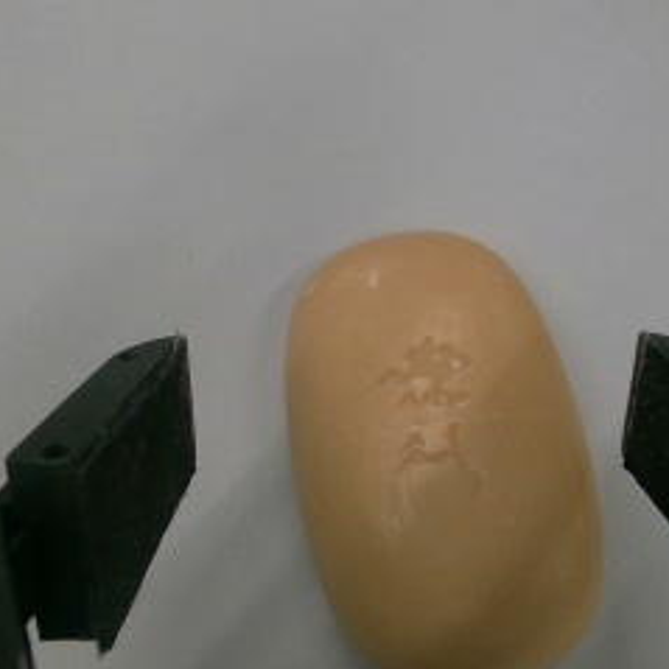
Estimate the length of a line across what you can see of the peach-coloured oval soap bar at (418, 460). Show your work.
Real span ≈ 5.6 cm
Edges: (299, 481), (580, 433)
Span in pixels = √((580 − 299)² + (481 − 433)²) = 285 px
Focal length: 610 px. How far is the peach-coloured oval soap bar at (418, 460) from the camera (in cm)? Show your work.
Distance = focal length × real span ÷ span in pixels = 610 × 5.6 ÷ 285 = 12.0 cm
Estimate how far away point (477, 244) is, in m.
0.139
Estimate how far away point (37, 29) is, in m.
0.194
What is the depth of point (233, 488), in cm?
13.7
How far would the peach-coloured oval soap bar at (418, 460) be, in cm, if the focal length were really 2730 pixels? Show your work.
Distance = focal length × real span ÷ span in pixels = 2730 × 5.6 ÷ 285 = 53.6 cm
